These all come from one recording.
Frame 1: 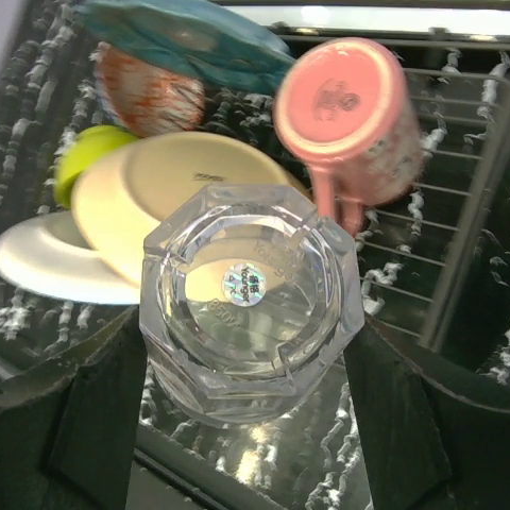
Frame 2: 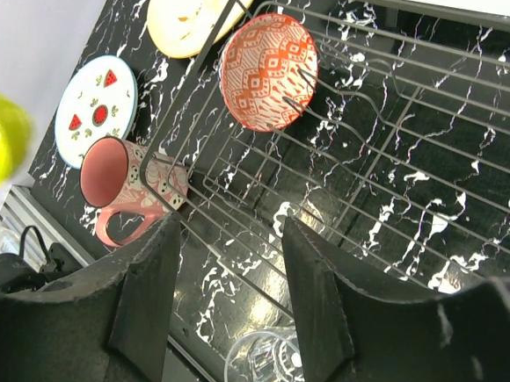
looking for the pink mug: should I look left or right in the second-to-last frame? right
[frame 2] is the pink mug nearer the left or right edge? left
